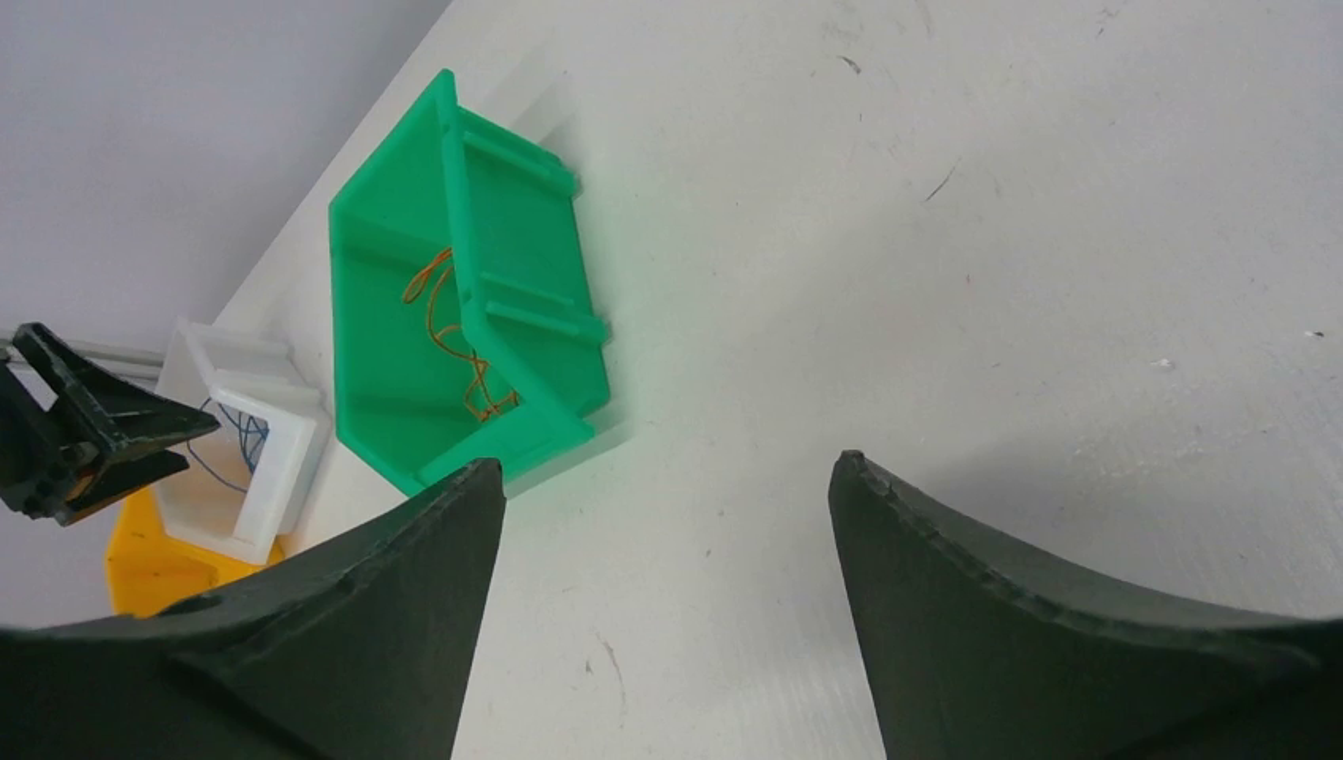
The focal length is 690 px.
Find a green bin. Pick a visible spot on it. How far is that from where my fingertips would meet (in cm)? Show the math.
Where the fingertips would meet: at (666, 467), depth ≈ 14.9 cm
Green bin: at (525, 398), depth ≈ 28.5 cm
Forward = object depth - fingertip depth = 28.5 - 14.9 = 13.6 cm
Right of the fingertips ≈ -6.0 cm
Down from the fingertips ≈ -1.3 cm
Total distance = √(forward² + right² + down²) = √(13.6² + (-6.0)² + (-1.3)²) = 14.9 cm
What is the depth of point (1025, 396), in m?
0.211
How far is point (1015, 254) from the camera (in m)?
0.219
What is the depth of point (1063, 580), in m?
0.079
